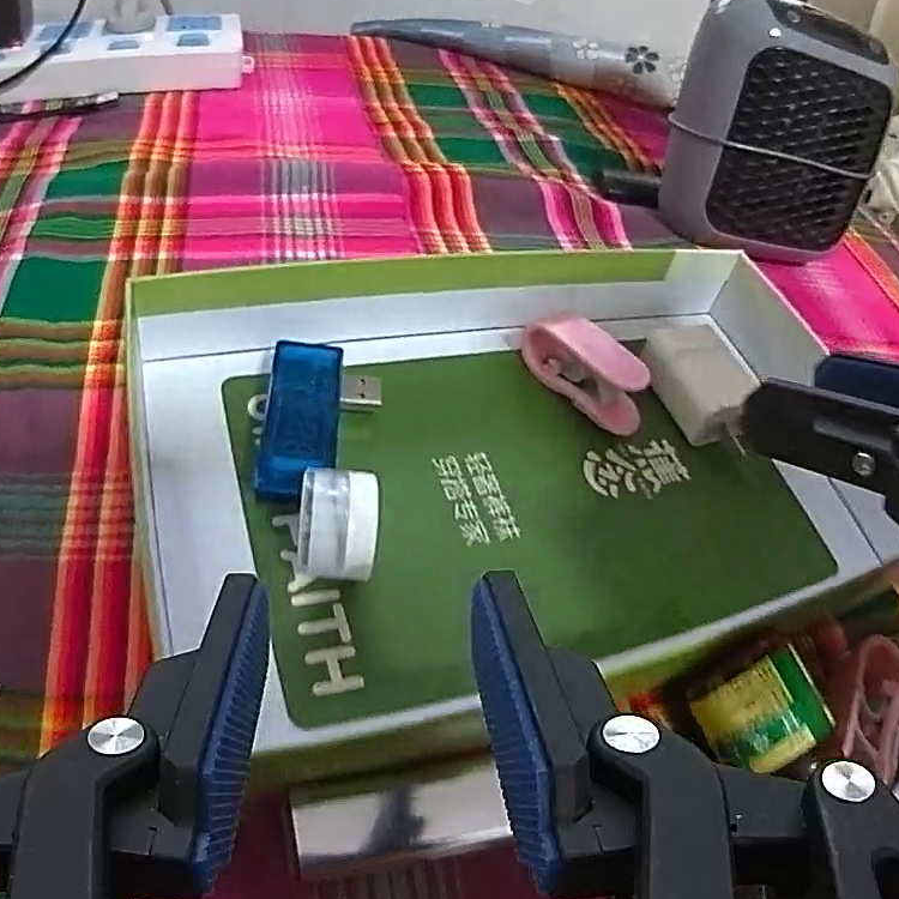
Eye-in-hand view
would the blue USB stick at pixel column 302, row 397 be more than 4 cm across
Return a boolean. false
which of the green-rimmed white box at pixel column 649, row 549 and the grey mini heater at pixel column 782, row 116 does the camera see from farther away grey mini heater
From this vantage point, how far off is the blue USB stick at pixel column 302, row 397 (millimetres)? 215
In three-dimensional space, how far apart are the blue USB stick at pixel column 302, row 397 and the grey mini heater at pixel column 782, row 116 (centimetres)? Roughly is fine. 25
